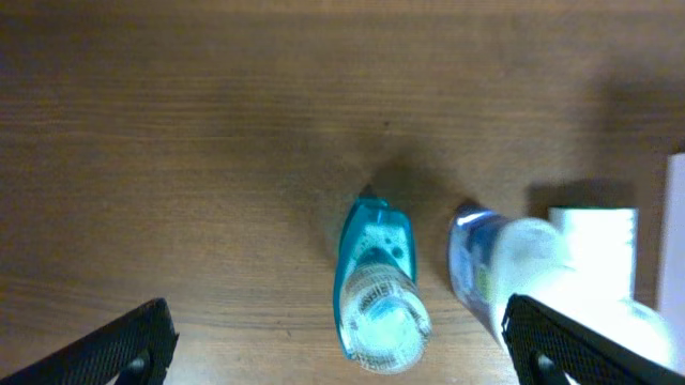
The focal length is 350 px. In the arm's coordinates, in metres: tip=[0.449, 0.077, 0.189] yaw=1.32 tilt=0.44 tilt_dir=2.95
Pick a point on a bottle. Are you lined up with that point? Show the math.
Bottle: at (379, 310)
Spot straight below the gripper: (349, 230)
Gap right in the picture ≈ 0.016 m
Gap up in the picture ≈ -0.024 m
Picture right, in the arm's axes = (cos(yaw), sin(yaw)) = (cos(1.32), sin(1.32)) = (0.248, 0.969)
Picture up, in the arm's axes = (-sin(yaw), cos(yaw)) = (-0.969, 0.248)
Move = gap right · picture right + gap up · picture up = 0.016 · (0.248, 0.969) + (-0.024) · (-0.969, 0.248) = (0.027, 0.010) m
Goal = tip + move = (0.449, 0.077) + (0.027, 0.010) = (0.476, 0.087) m
Distance to move = √(0.027² + 0.010²) = 0.029 m
Lined up (within 0.02 m)? 0.029 ≥ 0.02, so no
